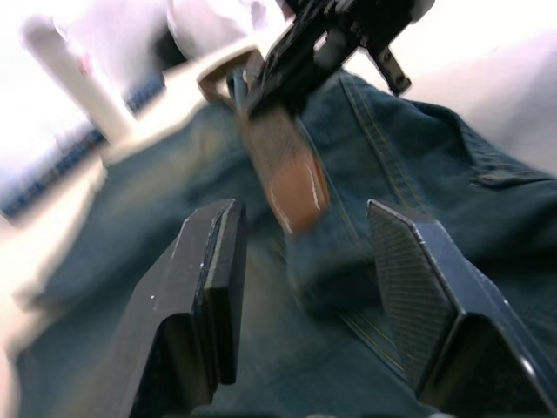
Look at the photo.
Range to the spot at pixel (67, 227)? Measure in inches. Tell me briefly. From the viewpoint of this photo, the spot at pixel (67, 227) is 16.0 inches away.
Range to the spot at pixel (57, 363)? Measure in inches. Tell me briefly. From the viewpoint of this photo, the spot at pixel (57, 363) is 9.0 inches away.
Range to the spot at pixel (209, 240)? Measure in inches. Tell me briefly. From the viewpoint of this photo, the spot at pixel (209, 240) is 2.7 inches away.
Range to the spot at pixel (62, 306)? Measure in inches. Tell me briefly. From the viewpoint of this photo, the spot at pixel (62, 306) is 11.0 inches away.
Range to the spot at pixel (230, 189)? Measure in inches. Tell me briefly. From the viewpoint of this photo, the spot at pixel (230, 189) is 11.8 inches away.
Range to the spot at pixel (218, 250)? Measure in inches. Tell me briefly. From the viewpoint of this photo, the spot at pixel (218, 250) is 2.6 inches away.
